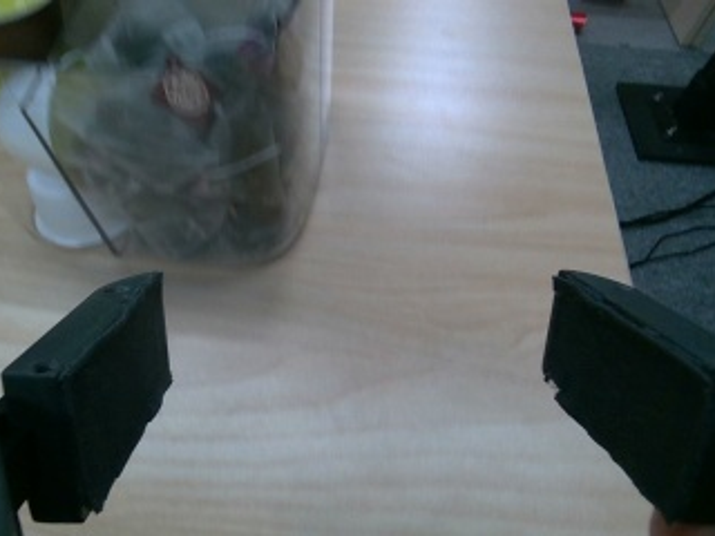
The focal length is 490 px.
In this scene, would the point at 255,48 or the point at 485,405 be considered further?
the point at 485,405

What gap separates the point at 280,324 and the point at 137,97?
0.107 metres

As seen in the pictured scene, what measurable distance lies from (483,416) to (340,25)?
0.931 feet

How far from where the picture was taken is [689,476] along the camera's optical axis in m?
0.066

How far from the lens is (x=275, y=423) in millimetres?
188

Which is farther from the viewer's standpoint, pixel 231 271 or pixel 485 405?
pixel 231 271

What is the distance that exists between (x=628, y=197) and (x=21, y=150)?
127.0cm

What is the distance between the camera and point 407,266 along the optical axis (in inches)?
9.11

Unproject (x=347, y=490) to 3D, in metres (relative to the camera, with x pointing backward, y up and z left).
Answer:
(-0.176, -0.080, 0.004)

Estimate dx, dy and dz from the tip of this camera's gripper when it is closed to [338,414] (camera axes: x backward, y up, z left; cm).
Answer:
(-7.8, -5.1, 0.7)

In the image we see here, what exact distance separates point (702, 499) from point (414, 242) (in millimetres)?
179

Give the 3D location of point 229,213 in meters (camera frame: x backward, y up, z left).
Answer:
(-0.194, 0.022, 0.052)

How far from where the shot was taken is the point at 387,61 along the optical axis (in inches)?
12.73

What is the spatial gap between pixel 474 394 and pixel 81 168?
177 millimetres

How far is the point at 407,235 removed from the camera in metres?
0.242

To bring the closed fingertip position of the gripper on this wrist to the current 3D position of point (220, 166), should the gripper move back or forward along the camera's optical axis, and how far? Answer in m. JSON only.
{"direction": "forward", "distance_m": 0.062}

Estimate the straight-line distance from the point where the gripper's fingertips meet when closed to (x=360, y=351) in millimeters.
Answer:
98

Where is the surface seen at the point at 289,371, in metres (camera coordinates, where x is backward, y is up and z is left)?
(-0.200, -0.043, 0.028)

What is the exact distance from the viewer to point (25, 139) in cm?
17.2

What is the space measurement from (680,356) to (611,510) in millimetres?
139

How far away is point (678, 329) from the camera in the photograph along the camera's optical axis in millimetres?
72

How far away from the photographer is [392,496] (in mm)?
175

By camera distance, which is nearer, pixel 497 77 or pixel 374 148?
pixel 374 148

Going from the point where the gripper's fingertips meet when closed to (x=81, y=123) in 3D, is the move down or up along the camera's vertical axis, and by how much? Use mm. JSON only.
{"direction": "up", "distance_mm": 57}

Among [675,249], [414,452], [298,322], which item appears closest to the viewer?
[414,452]

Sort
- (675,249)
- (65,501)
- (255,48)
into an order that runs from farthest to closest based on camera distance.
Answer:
(675,249), (255,48), (65,501)

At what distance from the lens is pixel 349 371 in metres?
0.201
